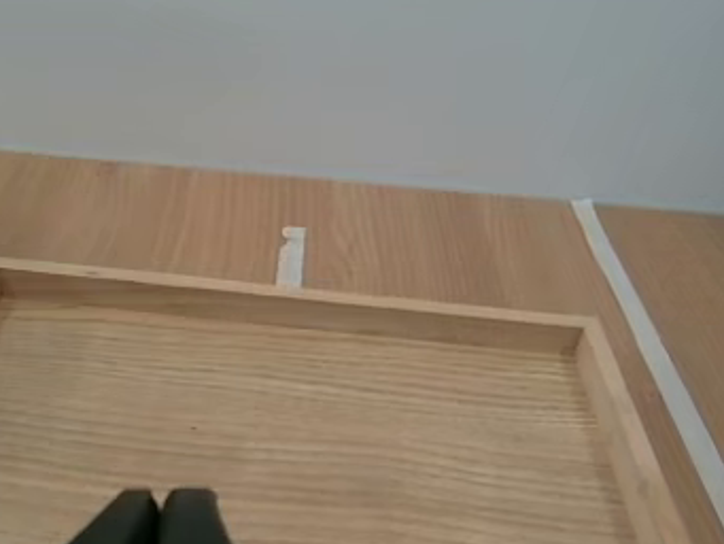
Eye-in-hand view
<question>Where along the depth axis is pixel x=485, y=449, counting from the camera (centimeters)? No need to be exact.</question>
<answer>30 centimeters.</answer>
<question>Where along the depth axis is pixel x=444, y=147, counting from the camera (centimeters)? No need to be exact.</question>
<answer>47 centimeters.</answer>
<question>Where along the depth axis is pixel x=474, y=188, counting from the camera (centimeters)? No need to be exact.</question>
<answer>49 centimeters.</answer>
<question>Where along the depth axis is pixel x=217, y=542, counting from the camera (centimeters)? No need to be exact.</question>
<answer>10 centimeters.</answer>
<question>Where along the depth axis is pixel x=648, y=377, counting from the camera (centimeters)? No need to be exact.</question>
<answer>36 centimeters.</answer>
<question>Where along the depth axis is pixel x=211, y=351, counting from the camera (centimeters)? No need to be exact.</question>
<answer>33 centimeters.</answer>
